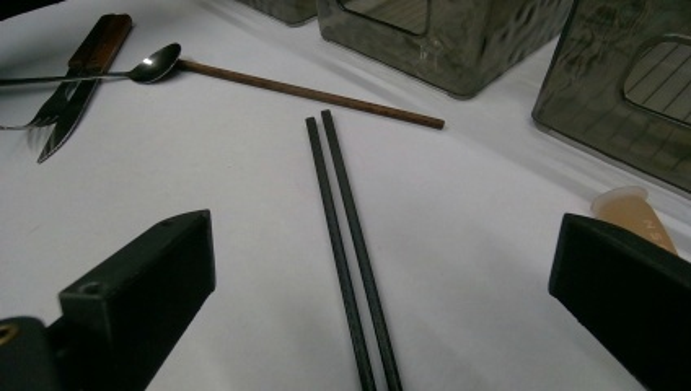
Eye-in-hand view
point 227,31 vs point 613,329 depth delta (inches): 10.1
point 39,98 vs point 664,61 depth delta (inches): 5.7
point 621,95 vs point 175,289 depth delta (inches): 3.5
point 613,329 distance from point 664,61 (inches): 5.0
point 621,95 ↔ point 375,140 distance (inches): 4.7
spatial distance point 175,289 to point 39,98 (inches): 12.6
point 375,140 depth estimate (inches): 8.2
